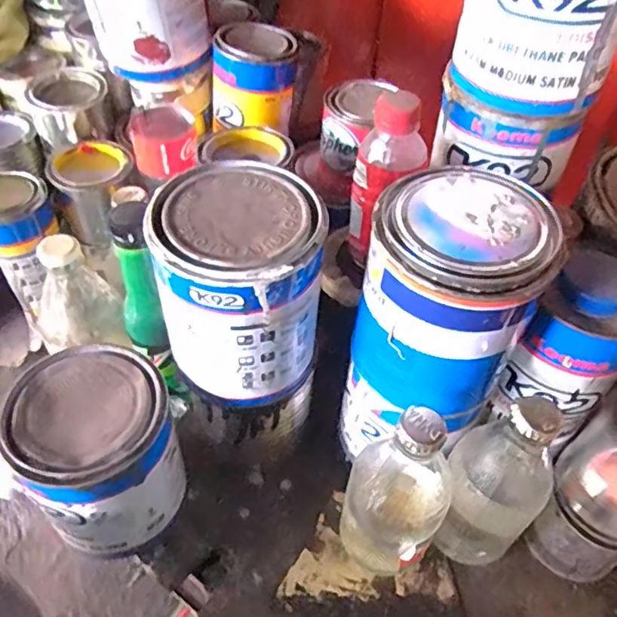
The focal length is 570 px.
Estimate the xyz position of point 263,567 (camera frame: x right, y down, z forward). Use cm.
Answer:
(-3.4, 19.5, 43.2)

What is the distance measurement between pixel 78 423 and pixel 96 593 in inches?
42.74

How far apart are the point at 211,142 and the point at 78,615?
3.861 ft

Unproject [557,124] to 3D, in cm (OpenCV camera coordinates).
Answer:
(16.9, -12.6, 39.1)

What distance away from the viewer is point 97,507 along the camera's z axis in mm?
365

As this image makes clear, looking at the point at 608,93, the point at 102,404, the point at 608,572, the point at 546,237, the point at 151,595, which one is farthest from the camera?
the point at 151,595

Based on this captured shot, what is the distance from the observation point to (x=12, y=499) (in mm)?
1361

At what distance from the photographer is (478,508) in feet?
1.20

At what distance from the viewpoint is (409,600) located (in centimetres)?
42.2

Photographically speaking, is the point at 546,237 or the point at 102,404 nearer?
the point at 546,237

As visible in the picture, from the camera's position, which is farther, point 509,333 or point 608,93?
point 608,93

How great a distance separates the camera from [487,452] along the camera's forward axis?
370 mm

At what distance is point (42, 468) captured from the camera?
13.39 inches

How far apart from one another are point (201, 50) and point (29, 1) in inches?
8.51

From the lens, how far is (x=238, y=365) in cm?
35.7

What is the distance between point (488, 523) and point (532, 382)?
0.10 m

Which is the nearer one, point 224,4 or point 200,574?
point 200,574

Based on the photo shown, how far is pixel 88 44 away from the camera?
56.6 cm

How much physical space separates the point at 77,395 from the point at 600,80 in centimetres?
39.8

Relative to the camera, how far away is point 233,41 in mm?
488

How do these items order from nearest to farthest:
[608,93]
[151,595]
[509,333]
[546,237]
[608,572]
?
1. [546,237]
2. [509,333]
3. [608,572]
4. [608,93]
5. [151,595]

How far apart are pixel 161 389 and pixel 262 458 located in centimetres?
14.6

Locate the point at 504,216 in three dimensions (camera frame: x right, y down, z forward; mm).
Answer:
(108, -51, 315)
